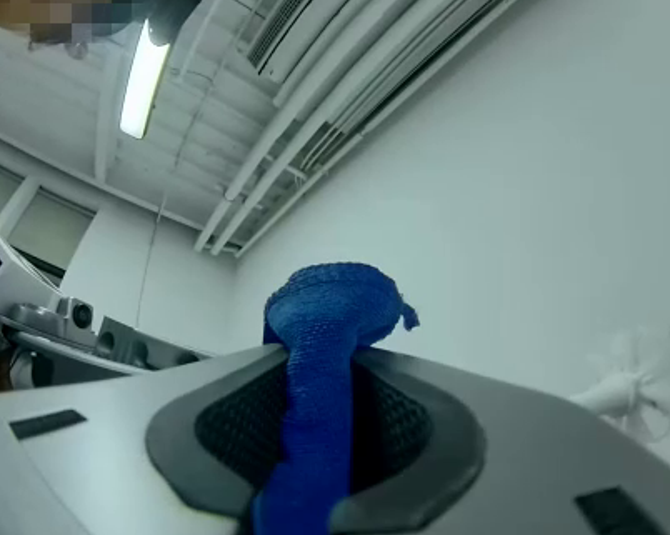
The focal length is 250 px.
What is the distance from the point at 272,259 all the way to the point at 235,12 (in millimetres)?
1746

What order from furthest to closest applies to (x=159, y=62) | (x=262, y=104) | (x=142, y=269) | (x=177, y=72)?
1. (x=142, y=269)
2. (x=262, y=104)
3. (x=177, y=72)
4. (x=159, y=62)

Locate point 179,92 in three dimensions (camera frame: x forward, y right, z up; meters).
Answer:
(1.311, -1.100, 1.187)

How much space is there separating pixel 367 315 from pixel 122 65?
203.2cm

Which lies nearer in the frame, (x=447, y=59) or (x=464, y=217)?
(x=464, y=217)

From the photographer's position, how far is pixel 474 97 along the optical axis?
0.868 metres

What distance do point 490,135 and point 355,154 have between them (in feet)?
2.831

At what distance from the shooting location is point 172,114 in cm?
144.8

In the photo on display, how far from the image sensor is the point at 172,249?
223.3 cm

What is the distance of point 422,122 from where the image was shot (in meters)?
1.094

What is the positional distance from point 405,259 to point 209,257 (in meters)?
2.189

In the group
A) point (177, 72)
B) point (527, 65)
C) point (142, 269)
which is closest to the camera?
point (527, 65)

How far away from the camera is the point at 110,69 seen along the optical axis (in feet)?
3.018

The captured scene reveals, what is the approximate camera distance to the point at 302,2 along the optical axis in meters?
0.788

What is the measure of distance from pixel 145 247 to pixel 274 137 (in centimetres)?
169.0

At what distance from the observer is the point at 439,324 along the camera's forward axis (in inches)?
31.98

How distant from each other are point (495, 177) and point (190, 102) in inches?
76.02

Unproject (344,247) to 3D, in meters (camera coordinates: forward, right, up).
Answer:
(1.322, 0.048, 0.104)

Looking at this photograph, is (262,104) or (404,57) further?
(262,104)

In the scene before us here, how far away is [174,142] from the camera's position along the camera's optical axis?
165.7cm

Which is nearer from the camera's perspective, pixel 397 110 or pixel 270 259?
pixel 397 110

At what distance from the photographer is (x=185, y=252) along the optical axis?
7.618 ft

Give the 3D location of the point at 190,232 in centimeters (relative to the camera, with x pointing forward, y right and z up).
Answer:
(243.4, -153.4, 33.5)
